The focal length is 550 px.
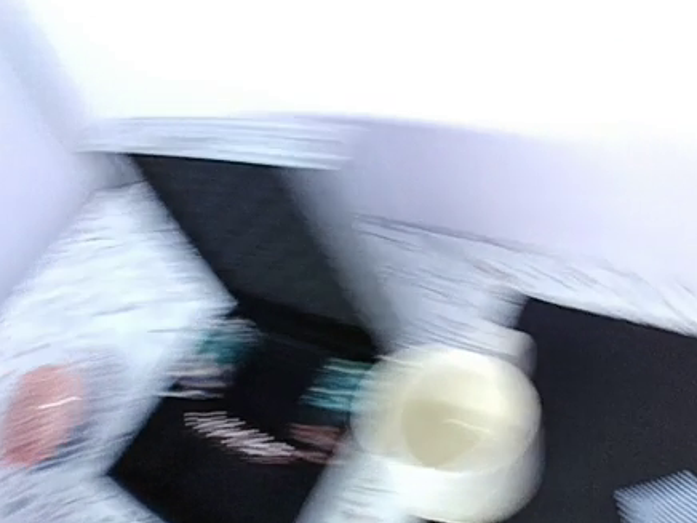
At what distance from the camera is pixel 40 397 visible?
48.9 cm

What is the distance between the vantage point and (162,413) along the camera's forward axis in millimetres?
450

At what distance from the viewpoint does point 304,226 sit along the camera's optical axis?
1.000 ft

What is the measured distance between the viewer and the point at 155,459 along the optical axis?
16.43 inches

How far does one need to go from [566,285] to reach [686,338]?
0.12 m

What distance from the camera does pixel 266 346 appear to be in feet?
1.52

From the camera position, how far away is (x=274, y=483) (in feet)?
1.26

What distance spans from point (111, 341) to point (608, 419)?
0.50m

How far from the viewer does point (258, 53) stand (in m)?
0.49

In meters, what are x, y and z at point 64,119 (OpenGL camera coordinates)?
(-0.439, 0.224, -0.750)

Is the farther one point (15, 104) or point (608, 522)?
point (15, 104)

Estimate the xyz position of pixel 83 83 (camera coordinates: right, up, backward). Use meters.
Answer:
(-0.359, 0.243, -0.657)

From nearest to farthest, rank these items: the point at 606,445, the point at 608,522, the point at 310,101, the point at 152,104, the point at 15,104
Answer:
the point at 608,522
the point at 606,445
the point at 310,101
the point at 152,104
the point at 15,104

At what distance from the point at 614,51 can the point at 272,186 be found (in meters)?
0.25

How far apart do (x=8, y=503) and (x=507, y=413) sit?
1.589 ft

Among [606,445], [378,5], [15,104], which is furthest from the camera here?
[15,104]

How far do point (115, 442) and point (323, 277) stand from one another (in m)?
0.26

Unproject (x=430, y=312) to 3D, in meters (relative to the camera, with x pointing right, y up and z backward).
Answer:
(0.072, -0.045, -0.473)

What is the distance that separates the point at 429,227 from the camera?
21.61 inches

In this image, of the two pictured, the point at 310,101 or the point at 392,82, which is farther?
the point at 310,101

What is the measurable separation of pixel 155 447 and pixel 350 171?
322 mm

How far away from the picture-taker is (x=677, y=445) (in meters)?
0.33

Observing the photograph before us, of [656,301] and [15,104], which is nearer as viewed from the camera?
[656,301]
